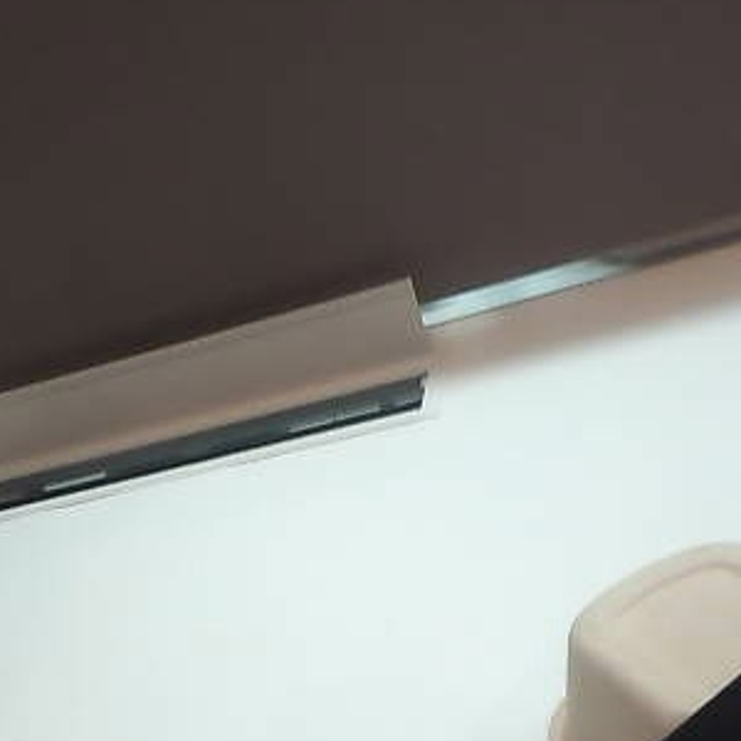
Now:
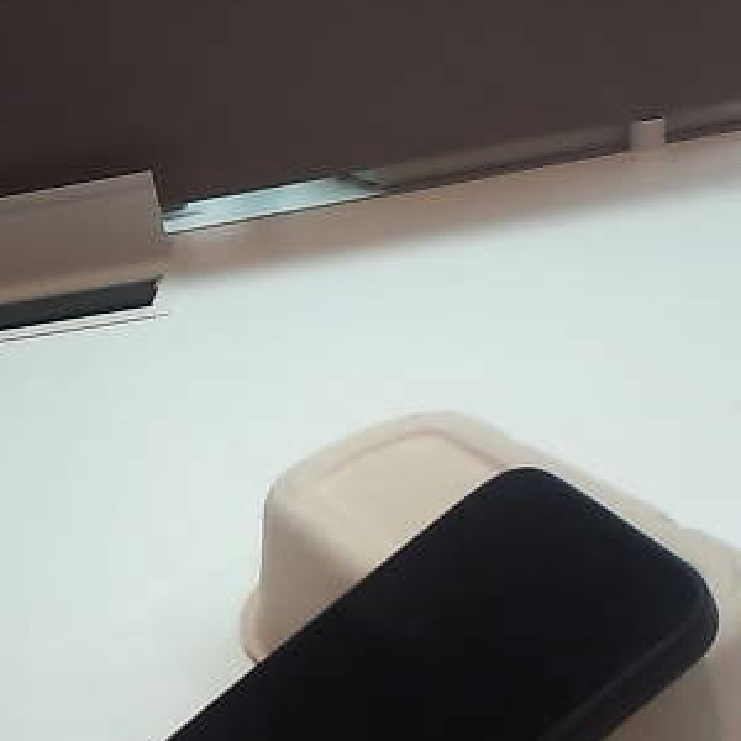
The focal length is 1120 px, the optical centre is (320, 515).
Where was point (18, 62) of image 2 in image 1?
[287, 195]
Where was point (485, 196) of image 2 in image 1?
[738, 264]
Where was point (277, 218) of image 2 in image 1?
[530, 303]
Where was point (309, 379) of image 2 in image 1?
[582, 481]
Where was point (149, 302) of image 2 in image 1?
[417, 404]
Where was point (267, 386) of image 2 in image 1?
[542, 490]
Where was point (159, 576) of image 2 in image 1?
[466, 692]
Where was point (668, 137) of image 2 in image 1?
out of view
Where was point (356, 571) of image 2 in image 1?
[665, 715]
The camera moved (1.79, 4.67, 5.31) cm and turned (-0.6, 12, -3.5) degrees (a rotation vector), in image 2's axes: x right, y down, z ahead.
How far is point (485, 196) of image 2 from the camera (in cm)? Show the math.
Match in image 1: (738, 264)
Lens distortion: small
Without the rotation = (738, 264) rotated by (0.6, -12, 3.5) degrees = (501, 283)
Shift in y = 283 - 196 = 87 px
Pixels from centre = 283 - 515 = -232 px
Depth = (focal length * move down - pixels from centre * move ahead) / shift = (1120 * 4.67 - (-232) * 5.31) / 87 = (5230.4 - (-1231.92)) / 87 = 6462.32 / 87 = 74.3 cm
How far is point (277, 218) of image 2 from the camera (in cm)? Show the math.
Match in image 1: (530, 303)
Lens distortion: small
Without the rotation = (530, 303) rotated by (0.6, -12, 3.5) degrees = (306, 301)
Shift in y = 301 - 218 = 83 px
Pixels from centre = 301 - 515 = -214 px
Depth = (focal length * move down - pixels from centre * move ahead) / shift = (1120 * 4.67 - (-214) * 5.31) / 83 = (5230.4 - (-1136.34)) / 83 = 6366.74 / 83 = 76.7 cm
